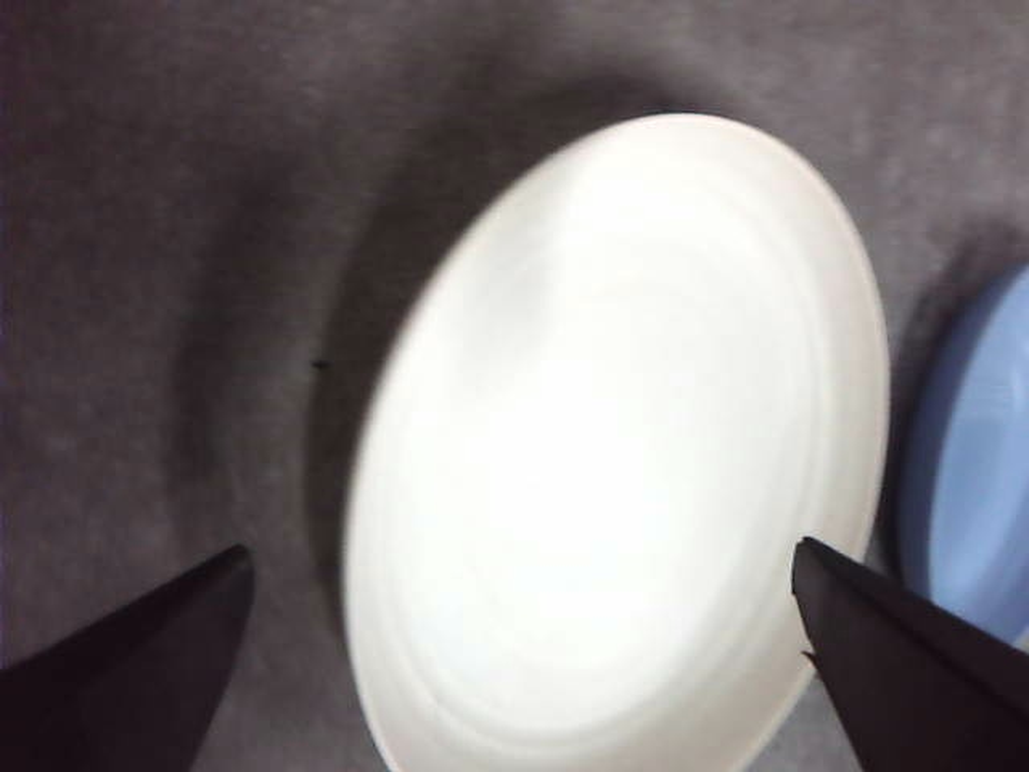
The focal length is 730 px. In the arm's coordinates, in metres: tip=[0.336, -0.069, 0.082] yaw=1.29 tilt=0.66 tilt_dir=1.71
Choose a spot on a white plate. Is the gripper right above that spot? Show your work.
White plate: at (611, 451)
Where the gripper would land: (389, 495)
Gap right in the picture ≈ 0.076 m
Gap up in the picture ≈ 0.000 m
Picture right, in the arm's axes = (cos(yaw), sin(yaw)) = (cos(1.29), sin(1.29)) = (0.277, 0.961)
Picture up, in the arm's axes = (-sin(yaw), cos(yaw)) = (-0.961, 0.277)
Move = gap right × picture right + gap up × picture up = 0.076 × (0.277, 0.961) + 0.000 × (-0.961, 0.277) = (0.021, 0.073) m
Goal = tip + move = (0.336, -0.069) + (0.021, 0.073) = (0.357, 0.004) m
Length of the move = √(0.021² + 0.073²) = 0.076 m
Lined up (within 0.02 m)? 0.076 ≥ 0.02, so no
